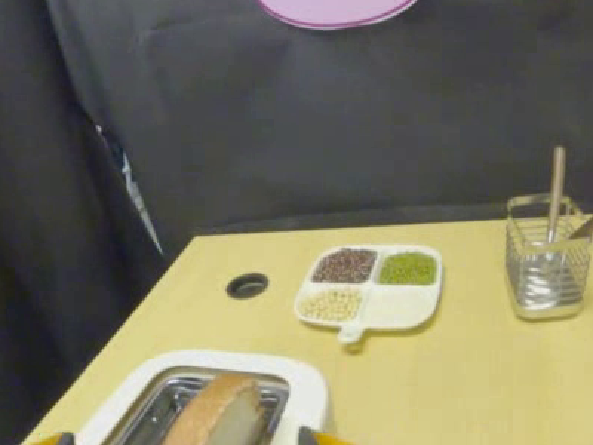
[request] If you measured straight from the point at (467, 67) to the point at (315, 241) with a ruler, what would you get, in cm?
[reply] 39.0 centimetres.
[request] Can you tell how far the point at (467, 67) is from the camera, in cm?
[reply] 67.6 centimetres.
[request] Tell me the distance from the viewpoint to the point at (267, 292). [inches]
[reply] 24.8 inches.
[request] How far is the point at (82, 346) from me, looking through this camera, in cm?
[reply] 78.7 centimetres.
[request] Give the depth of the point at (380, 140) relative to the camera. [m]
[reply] 0.763 metres.
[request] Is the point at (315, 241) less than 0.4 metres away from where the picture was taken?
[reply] No.
